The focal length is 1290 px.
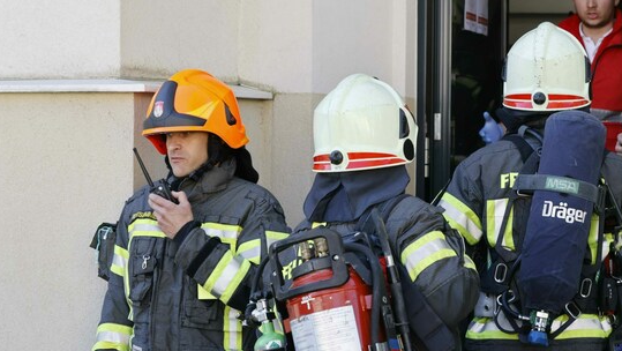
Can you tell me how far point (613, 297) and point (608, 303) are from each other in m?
0.03

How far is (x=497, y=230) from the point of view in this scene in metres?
4.70

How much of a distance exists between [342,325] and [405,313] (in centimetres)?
23

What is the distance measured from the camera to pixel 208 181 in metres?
4.72

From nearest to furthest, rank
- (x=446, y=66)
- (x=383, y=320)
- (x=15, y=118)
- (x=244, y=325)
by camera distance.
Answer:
(x=383, y=320) → (x=244, y=325) → (x=15, y=118) → (x=446, y=66)

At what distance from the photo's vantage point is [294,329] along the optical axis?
385cm

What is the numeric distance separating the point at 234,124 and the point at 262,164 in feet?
4.25

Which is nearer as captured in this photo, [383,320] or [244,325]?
[383,320]

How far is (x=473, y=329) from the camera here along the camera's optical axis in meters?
4.79

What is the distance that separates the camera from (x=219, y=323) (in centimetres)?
463

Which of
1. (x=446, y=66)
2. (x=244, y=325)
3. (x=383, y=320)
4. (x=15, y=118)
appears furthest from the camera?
(x=446, y=66)

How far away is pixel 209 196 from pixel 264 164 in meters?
1.39

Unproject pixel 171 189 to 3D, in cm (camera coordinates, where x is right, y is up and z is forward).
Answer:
(-51, -5, 474)

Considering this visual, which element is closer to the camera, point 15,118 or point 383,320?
point 383,320

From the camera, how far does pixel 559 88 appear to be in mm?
4837

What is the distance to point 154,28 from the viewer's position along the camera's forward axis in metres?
5.67

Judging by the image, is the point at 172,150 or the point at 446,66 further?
the point at 446,66

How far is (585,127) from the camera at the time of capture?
444 centimetres

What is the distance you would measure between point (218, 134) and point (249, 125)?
1297 millimetres

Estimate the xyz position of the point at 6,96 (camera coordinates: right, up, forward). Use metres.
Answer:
(-1.33, 0.35, 5.66)

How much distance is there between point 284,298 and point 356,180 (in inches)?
22.5

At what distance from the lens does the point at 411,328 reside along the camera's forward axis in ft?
13.0

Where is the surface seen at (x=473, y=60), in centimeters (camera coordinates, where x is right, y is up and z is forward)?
(92, 65, 725)
